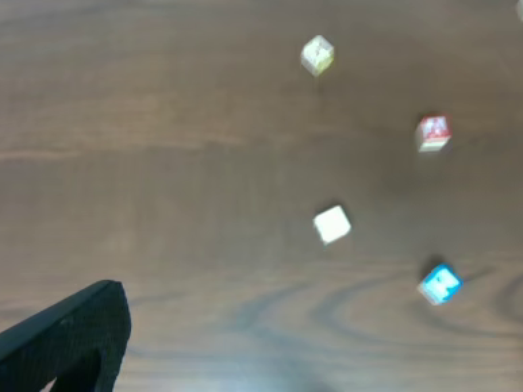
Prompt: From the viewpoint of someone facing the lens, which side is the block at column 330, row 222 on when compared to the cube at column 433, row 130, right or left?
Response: right

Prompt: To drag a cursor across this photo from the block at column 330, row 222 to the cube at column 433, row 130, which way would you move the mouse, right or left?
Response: right

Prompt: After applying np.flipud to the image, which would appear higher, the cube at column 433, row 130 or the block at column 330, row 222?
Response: the block

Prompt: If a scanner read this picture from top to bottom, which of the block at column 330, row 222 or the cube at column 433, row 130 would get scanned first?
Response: the cube

